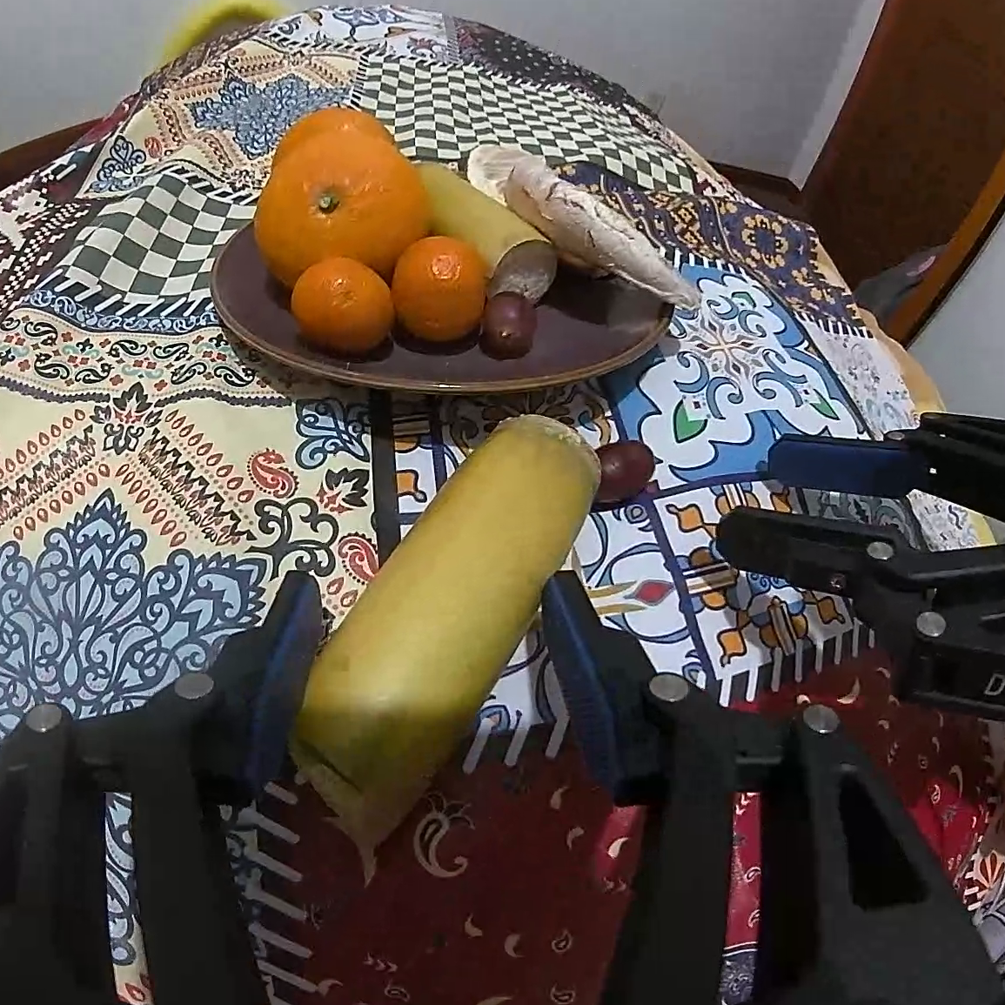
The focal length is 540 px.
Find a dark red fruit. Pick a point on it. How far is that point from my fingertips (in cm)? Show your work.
Where the fingertips would meet: at (434, 588), depth ≈ 13.1 cm
Dark red fruit: at (624, 461), depth ≈ 15.9 cm
Forward = object depth − fingertip depth = 15.9 − 13.1 = 2.8 cm
Right of the fingertips ≈ 5.9 cm
Down from the fingertips ≈ -3.1 cm
Straight-line distance = √(forward² + right² + down²) = √(2.8² + 5.9² + (-3.1)²) = 7.2 cm
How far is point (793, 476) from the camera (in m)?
0.155
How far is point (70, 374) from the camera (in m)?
0.163
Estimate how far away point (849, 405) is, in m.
0.199
